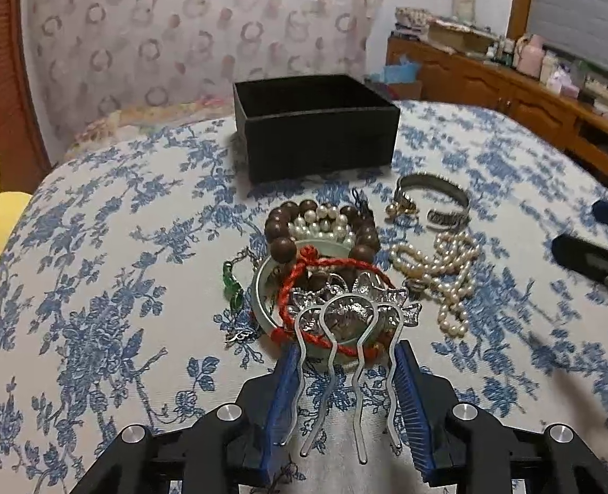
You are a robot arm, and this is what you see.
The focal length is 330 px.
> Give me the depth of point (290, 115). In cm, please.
23
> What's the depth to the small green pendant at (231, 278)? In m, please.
0.18
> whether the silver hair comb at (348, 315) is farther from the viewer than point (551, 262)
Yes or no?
no
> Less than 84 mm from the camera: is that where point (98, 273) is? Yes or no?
no
